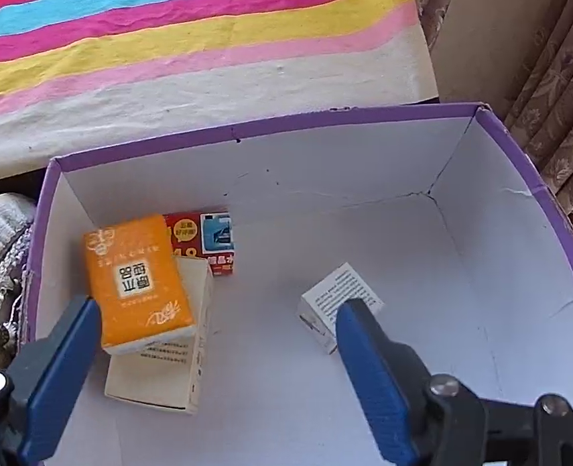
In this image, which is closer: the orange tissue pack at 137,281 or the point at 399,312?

orange tissue pack at 137,281

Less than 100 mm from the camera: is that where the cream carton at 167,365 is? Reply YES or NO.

NO

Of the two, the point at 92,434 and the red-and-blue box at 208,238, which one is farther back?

red-and-blue box at 208,238

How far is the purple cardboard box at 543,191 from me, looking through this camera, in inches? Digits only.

9.3

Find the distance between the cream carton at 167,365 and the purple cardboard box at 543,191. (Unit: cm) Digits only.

26.0

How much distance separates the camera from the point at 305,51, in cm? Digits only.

28.5

